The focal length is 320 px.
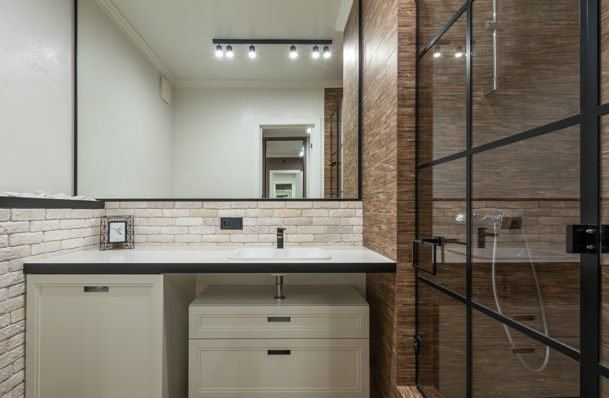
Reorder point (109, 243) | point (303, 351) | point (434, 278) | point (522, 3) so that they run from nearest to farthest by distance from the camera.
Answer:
point (522, 3)
point (434, 278)
point (303, 351)
point (109, 243)

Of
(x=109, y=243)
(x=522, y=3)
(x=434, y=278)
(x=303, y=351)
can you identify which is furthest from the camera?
(x=109, y=243)

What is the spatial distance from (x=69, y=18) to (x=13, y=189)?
1.21 meters

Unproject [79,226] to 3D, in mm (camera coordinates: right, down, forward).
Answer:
(-1298, 160, 1768)

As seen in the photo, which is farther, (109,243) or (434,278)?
(109,243)

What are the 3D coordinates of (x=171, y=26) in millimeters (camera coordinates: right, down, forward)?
(-867, -1115, 2082)

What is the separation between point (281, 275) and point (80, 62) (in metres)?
1.88

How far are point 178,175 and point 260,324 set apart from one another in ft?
3.63

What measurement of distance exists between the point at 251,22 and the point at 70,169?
1.47m

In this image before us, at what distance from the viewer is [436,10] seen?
129cm

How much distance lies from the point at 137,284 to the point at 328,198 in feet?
4.00

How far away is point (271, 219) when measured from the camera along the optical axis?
6.83 feet

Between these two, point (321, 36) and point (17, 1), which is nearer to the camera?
point (17, 1)

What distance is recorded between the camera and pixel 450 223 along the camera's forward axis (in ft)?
3.80

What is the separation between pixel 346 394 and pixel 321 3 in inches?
88.6

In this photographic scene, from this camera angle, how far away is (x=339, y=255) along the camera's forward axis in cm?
166

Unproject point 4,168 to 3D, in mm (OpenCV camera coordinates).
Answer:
(-1393, -141, 1418)

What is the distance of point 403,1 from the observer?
56.7 inches

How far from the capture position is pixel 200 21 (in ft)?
6.79

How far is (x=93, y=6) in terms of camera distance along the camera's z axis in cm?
207

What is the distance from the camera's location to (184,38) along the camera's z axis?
82.1 inches

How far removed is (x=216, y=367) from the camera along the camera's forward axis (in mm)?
1515

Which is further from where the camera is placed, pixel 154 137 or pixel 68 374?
pixel 154 137
